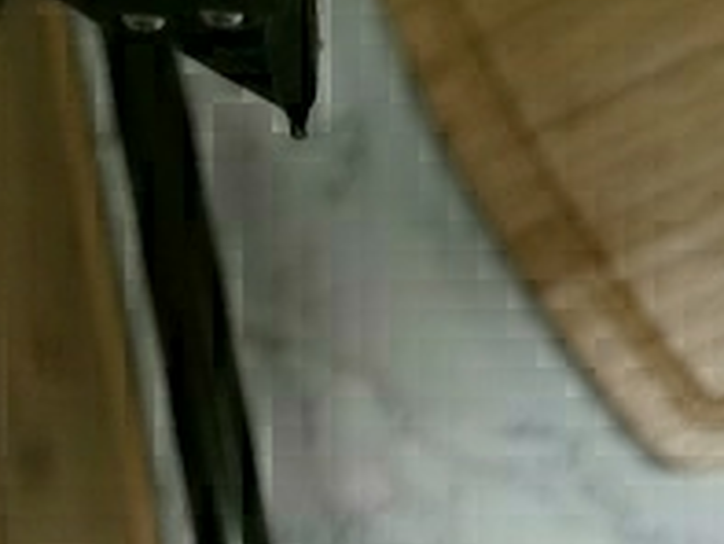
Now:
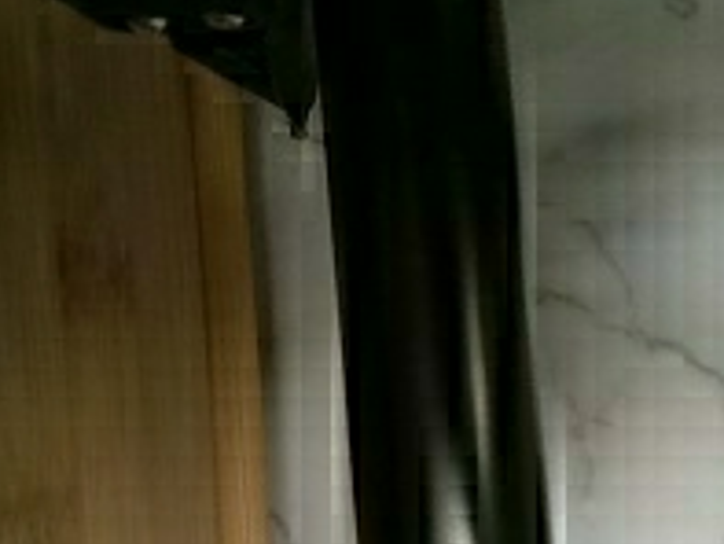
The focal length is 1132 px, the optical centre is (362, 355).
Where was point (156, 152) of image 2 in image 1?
[72, 283]
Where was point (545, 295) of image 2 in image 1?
[283, 339]
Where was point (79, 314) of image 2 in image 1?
[46, 364]
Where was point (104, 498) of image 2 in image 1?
[63, 448]
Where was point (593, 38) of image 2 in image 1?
[297, 203]
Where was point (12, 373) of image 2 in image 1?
[25, 390]
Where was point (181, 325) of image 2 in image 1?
[91, 367]
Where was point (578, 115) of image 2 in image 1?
[293, 244]
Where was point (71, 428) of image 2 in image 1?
[48, 415]
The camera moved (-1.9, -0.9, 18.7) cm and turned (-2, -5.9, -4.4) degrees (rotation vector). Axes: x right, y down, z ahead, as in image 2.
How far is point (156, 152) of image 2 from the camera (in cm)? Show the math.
Match in image 1: (72, 283)
Lens distortion: small
Corrected for the turn = (72, 283) rotated by (2, 5.9, 4.4) degrees = (200, 228)
Shift in y = 228 - 152 = 76 px
Pixels from centre = 228 - 355 = -127 px
Depth = (focal length * move down - pixels from centre * move ahead) / shift = (1132 * (-0.9) - (-127) * 18.7) / 76 = (-1018.8 - (-2374.9)) / 76 = 1356.1 / 76 = 17.8 cm
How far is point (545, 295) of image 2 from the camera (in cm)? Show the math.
Match in image 1: (283, 339)
Lens distortion: small
Corrected for the turn = (283, 339) rotated by (2, 5.9, 4.4) degrees = (403, 298)
Shift in x = 403 - 545 = -142 px
Pixels from centre = 403 - 362 = 41 px
Depth = (focal length * move right - pixels from centre * move ahead) / shift = (1132 * (-1.9) - 41 * 18.7) / (-142) = (-2150.8 - 766.7) / (-142) = -2917.5 / (-142) = 20.5 cm
